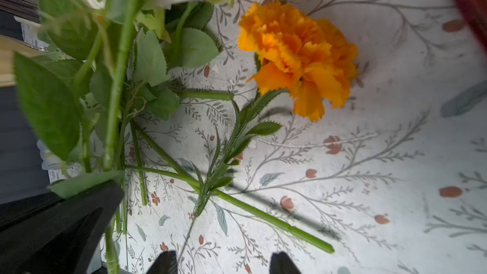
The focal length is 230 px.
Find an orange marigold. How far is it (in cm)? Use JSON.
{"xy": [296, 51], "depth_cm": 12.0}
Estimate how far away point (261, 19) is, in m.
0.127
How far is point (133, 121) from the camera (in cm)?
31.1
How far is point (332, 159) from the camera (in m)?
0.155
